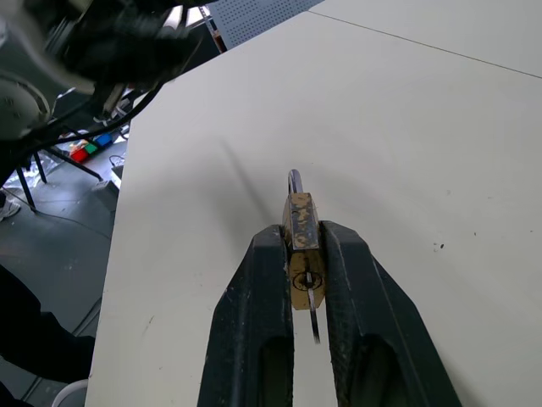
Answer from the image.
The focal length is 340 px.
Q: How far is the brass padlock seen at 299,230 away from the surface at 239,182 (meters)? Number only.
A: 0.204
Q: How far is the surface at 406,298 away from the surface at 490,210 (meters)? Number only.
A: 0.144
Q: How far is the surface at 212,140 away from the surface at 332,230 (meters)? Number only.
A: 0.300
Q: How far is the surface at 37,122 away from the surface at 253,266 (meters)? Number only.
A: 0.248
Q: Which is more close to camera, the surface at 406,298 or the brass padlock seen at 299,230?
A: surface at 406,298
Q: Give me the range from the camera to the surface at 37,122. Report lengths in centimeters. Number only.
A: 24.1
